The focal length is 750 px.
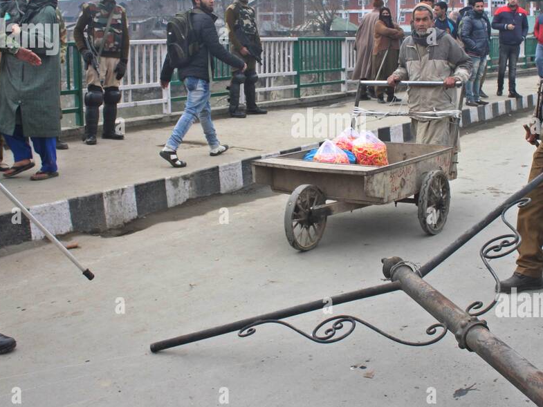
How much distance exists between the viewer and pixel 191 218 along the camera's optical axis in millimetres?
6957

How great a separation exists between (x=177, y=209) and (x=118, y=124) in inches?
133

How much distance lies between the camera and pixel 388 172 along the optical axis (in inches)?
216

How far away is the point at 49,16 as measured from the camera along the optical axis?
7275 millimetres

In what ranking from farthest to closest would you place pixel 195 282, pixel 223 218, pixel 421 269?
pixel 223 218, pixel 195 282, pixel 421 269

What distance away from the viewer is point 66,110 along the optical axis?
9.97 meters

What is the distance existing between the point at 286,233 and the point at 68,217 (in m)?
2.07

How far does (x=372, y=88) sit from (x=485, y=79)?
7292 millimetres

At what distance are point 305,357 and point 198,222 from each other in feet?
10.4

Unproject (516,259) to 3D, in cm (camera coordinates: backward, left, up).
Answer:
(-512, -169, -39)

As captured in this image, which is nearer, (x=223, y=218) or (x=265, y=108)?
(x=223, y=218)

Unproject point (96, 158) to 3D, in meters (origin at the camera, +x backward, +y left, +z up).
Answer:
(-8.59, 1.95, 0.51)

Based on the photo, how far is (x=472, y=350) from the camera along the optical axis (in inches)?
101

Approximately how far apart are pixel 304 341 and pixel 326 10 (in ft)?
198

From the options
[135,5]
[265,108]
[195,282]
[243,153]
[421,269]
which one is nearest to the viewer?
[421,269]

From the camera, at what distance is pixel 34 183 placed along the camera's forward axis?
728 centimetres

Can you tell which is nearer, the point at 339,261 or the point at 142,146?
the point at 339,261

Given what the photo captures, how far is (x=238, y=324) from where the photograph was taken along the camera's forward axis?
11.5ft

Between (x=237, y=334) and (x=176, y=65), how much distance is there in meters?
4.91

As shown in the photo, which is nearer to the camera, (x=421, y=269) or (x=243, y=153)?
(x=421, y=269)

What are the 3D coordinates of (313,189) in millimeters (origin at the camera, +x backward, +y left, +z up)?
(-5707, -320, 105)

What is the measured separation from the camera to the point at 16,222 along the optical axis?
20.0 feet

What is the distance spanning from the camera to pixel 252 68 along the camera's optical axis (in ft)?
39.6
